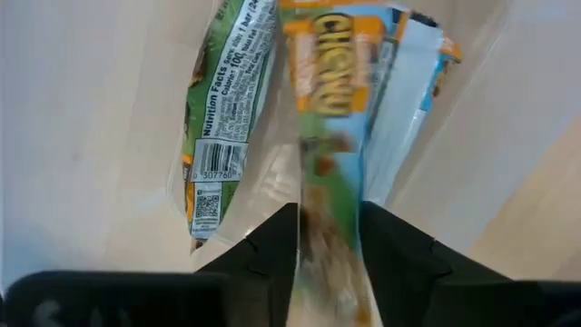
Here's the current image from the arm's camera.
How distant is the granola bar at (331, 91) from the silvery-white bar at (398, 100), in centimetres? 2.4
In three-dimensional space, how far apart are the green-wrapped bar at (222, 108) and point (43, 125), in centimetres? 13.6
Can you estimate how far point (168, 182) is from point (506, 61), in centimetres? 16.9
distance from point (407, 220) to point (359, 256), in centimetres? 5.8
